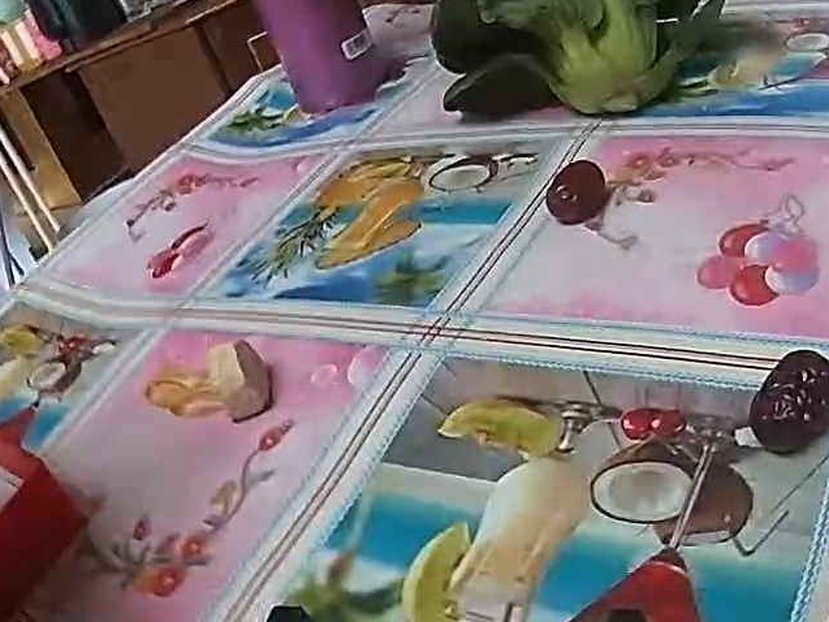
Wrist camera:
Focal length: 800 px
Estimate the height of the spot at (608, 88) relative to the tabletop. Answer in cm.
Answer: 1.7 cm.
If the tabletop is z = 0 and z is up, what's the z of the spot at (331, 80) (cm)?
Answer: 1.6 cm.
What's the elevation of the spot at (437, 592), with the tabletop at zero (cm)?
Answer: 0.0 cm.
